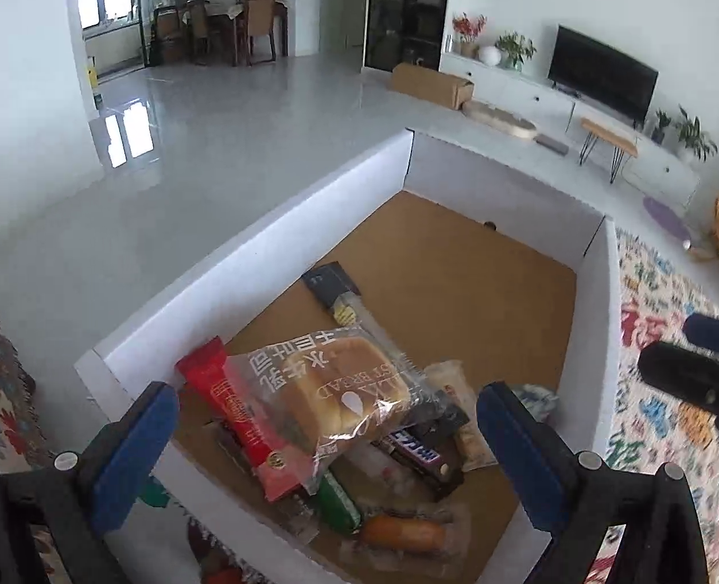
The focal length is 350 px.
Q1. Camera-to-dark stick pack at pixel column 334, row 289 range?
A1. 0.341 m.

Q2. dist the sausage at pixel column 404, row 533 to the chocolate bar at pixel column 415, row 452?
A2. 0.059 m.

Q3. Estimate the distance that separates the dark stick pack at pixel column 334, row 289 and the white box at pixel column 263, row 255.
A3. 0.080 m.

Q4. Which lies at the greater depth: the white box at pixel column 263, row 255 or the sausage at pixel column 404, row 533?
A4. The white box.

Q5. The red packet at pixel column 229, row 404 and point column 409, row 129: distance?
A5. 0.414 m.

